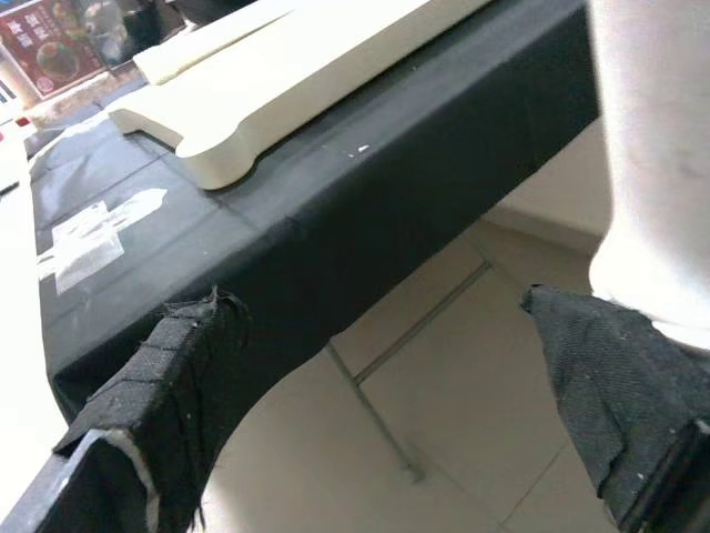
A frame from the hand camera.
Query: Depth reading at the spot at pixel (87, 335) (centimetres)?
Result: 26.7
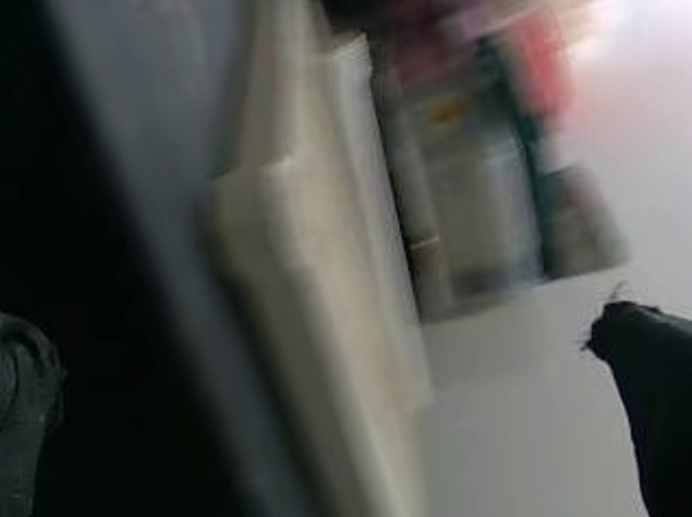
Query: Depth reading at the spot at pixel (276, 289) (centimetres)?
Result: 44.1
